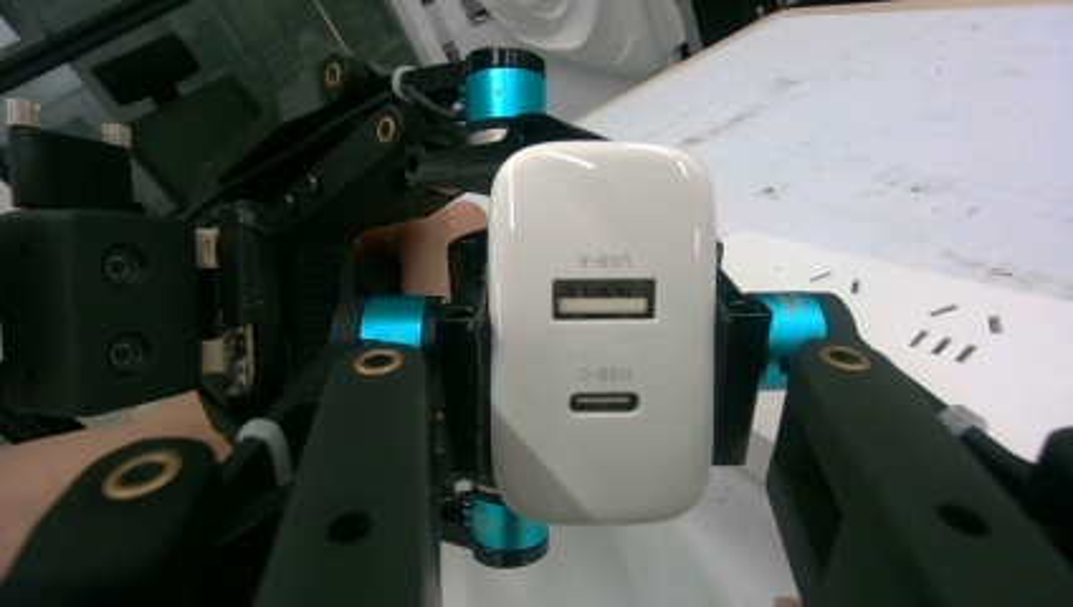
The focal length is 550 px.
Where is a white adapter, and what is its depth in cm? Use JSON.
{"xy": [601, 211], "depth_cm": 8.5}
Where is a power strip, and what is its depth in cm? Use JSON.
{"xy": [973, 335], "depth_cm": 15.8}
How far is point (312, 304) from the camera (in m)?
0.142
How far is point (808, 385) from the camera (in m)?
0.072
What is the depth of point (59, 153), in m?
0.111
